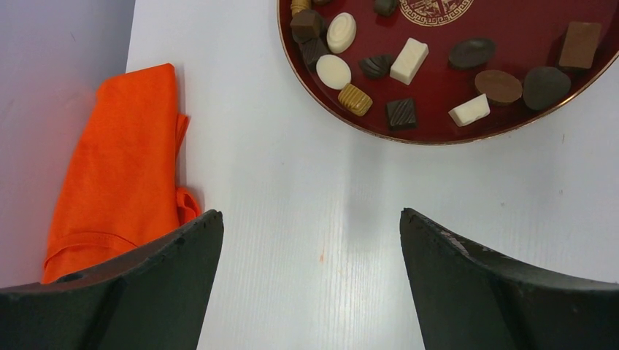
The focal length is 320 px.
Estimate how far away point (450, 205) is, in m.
0.275
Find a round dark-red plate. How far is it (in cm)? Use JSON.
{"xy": [523, 23], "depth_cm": 26.8}
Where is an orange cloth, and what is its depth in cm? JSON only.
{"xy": [123, 205], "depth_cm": 35.6}
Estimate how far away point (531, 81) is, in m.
0.247
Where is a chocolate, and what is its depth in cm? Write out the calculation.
Location: (547, 87)
Opposite edges: (546, 66), (546, 107)
Apparent size = 107 - 66 = 41 px
True size: about 3.2 cm
Distance from the camera = focal length * true size / apparent size = 320 * 3.2 / 41 = 25.0 cm
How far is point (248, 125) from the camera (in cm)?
34.1
